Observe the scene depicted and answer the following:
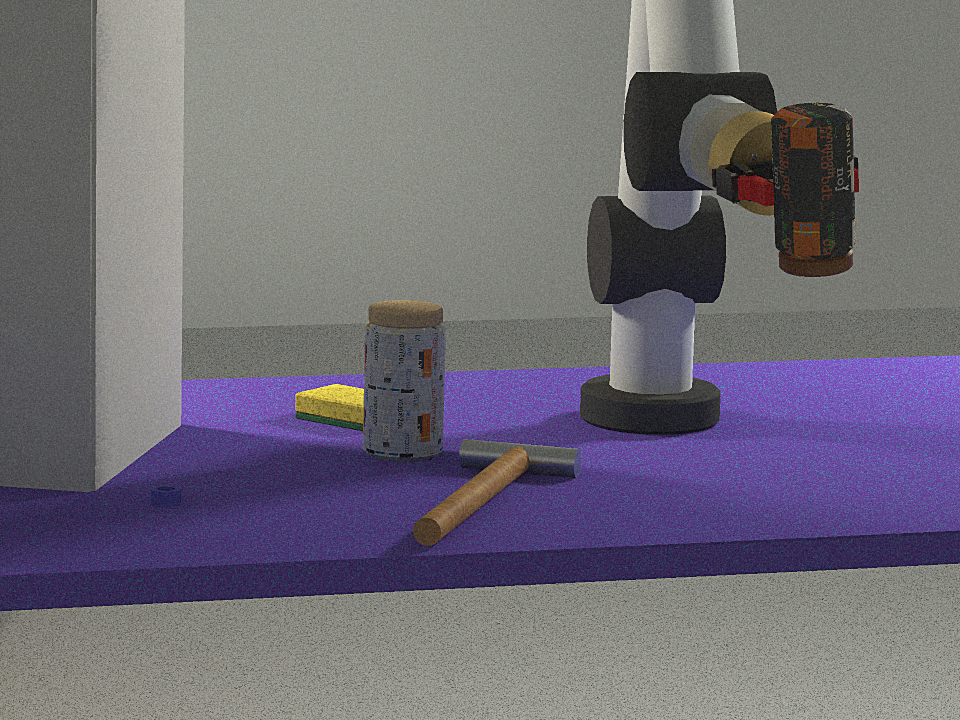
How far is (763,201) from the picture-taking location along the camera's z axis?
9.355 feet

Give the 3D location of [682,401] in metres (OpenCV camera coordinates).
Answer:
(0.198, 0.041, 3.347)

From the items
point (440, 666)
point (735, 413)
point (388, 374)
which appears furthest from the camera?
point (440, 666)

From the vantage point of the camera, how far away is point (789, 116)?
282.3cm

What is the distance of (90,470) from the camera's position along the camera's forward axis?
3.054 meters

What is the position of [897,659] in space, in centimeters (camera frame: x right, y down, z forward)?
(66.0, 47.4, 540.9)

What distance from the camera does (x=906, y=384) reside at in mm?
3622

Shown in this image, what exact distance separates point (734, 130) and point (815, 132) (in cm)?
13.6

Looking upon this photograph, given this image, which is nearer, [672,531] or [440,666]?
[672,531]

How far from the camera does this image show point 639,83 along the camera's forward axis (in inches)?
120.01

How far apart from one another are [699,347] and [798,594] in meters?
2.175

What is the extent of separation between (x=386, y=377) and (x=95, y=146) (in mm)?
372

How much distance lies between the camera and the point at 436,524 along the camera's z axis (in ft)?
9.474

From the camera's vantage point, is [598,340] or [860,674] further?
[598,340]

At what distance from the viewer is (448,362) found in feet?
25.153

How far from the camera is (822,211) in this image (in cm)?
282.9

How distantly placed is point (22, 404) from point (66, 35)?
1.095 feet
